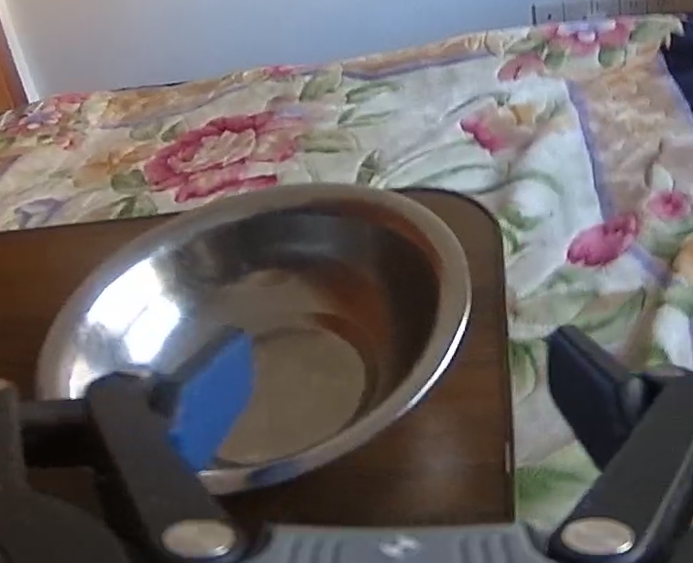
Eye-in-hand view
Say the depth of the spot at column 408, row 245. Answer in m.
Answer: Estimated at 0.194 m.
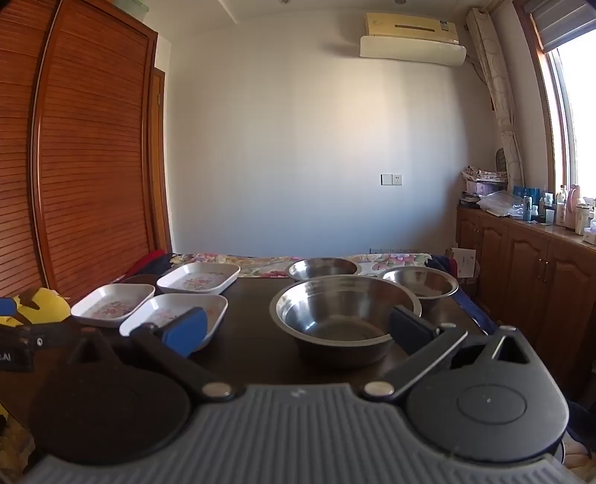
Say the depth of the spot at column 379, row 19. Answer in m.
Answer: Estimated at 1.602 m.
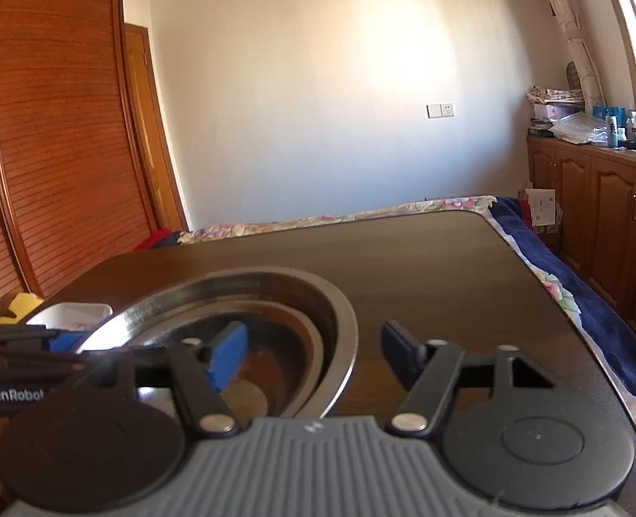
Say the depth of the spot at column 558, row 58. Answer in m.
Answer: Estimated at 1.424 m.
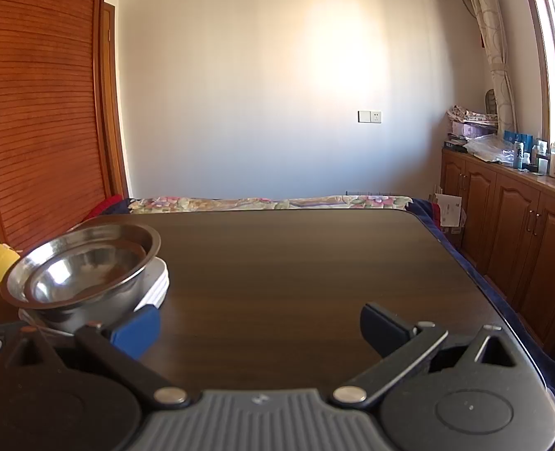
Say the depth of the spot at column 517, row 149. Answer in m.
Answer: Estimated at 1.223 m.
